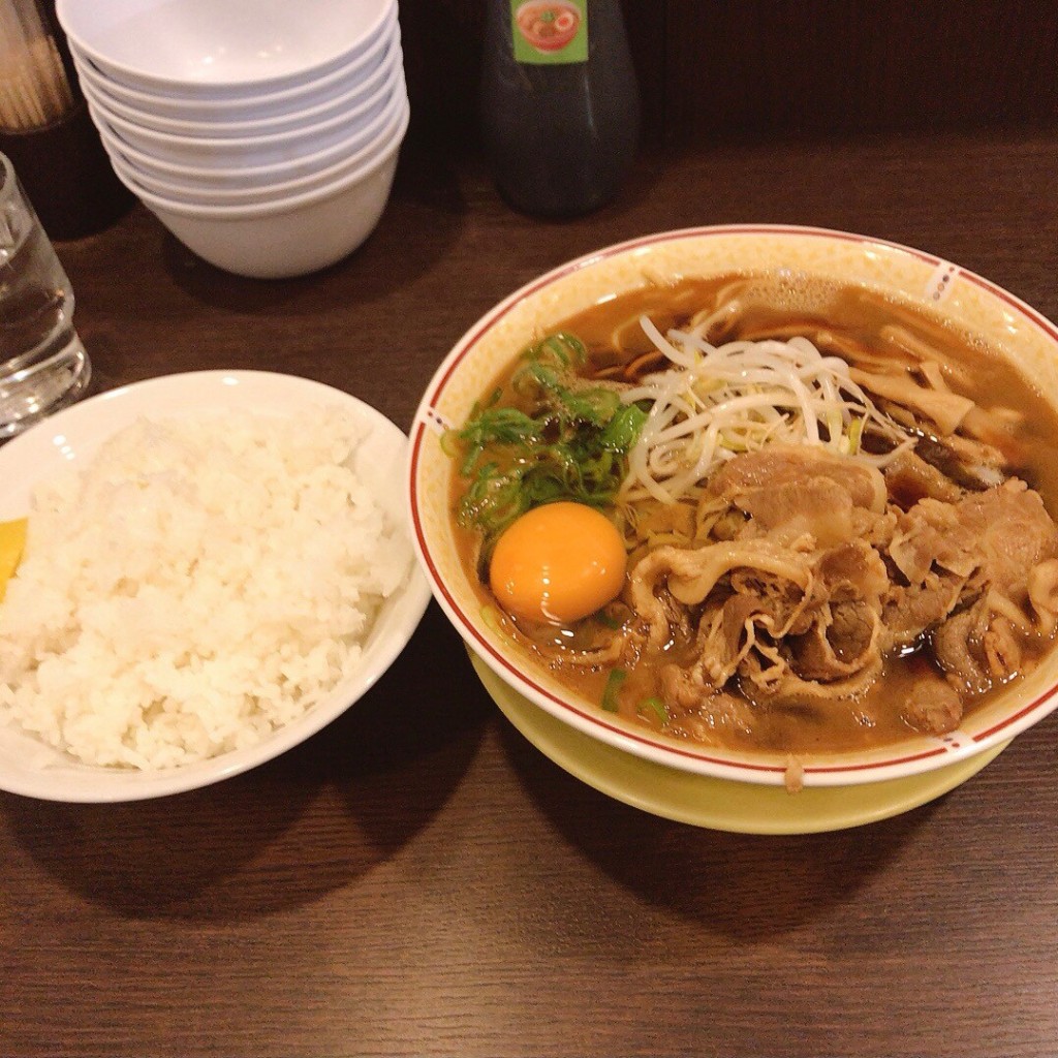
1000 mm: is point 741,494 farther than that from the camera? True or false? False.
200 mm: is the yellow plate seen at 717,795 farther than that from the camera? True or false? True.
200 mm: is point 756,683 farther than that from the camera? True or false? True.
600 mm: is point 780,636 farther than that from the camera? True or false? False.
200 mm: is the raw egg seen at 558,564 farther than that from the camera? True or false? True.
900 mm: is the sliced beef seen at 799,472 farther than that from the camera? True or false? False.
